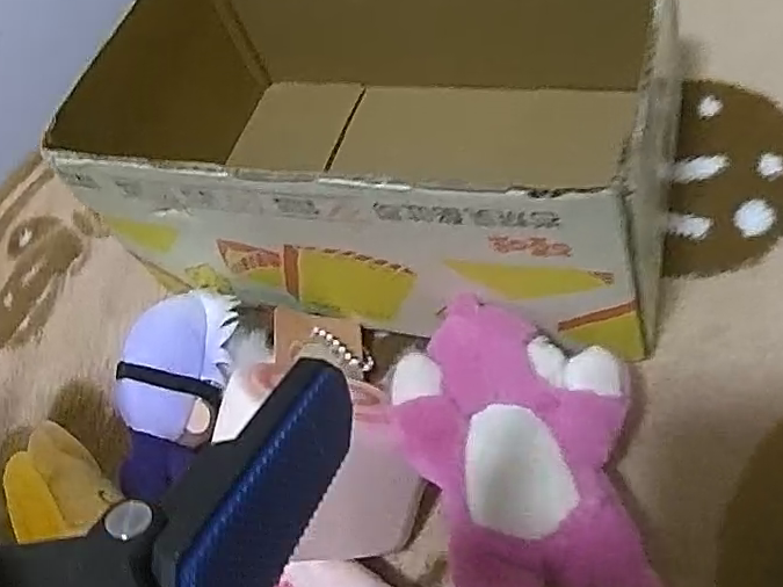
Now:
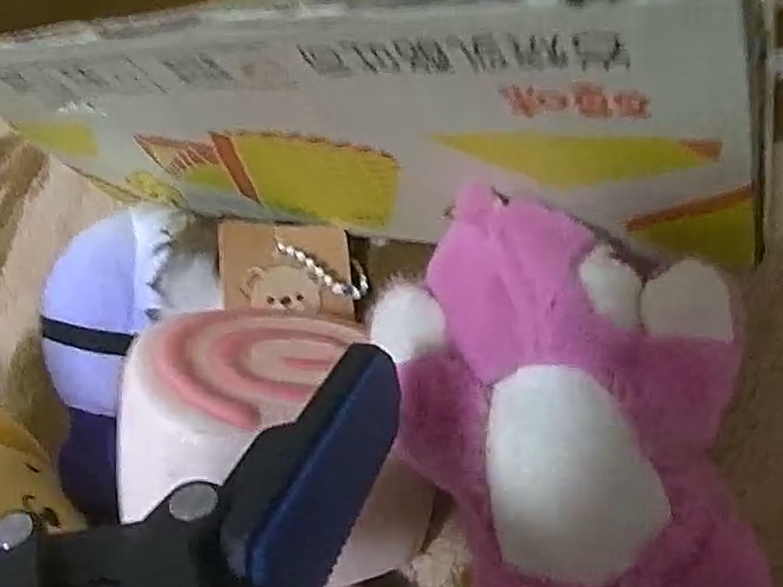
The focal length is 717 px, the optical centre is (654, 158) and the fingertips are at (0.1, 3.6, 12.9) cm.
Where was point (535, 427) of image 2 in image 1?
[496, 442]
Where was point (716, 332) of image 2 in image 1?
[611, 391]
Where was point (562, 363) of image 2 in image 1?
[514, 404]
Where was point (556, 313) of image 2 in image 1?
[511, 374]
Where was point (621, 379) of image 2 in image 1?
[551, 416]
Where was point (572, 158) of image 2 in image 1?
[525, 279]
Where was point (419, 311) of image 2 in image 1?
[425, 369]
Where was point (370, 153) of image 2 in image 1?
[397, 269]
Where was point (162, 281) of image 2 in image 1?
[230, 344]
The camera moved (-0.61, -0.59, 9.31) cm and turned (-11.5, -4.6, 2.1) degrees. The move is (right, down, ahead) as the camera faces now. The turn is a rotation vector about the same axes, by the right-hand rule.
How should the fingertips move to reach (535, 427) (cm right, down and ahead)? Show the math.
In image 1: (496, 442)
Lens distortion: too large to triangulate
Estimated depth ≈ 12.8 cm
Right of the camera ≈ -2.2 cm
Down from the camera ≈ 5.1 cm
Offset = (right, down, depth) - fingertips = (-2.2, 5.1, 12.8) - (0.1, 3.6, 12.9) = (-2.3, 1.5, -0.1) cm
Between the fingers? maybe
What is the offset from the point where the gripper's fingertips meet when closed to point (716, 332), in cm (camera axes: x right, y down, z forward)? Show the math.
In image 1: (611, 391)
Lens distortion: too large to triangulate
Estimated depth ≈ 14.0 cm
Right of the camera = (x - centre x) · depth / focal length = (716 - 654) · 14.0 / 717 = 1.2 cm
Down from the camera = (y - centre y) · depth / focal length = (332 - 158) · 14.0 / 717 = 3.4 cm
Offset = (right, down, depth) - fingertips = (1.2, 3.4, 14.0) - (0.1, 3.6, 12.9) = (1.1, -0.2, 1.1) cm
Between the fingers? maybe
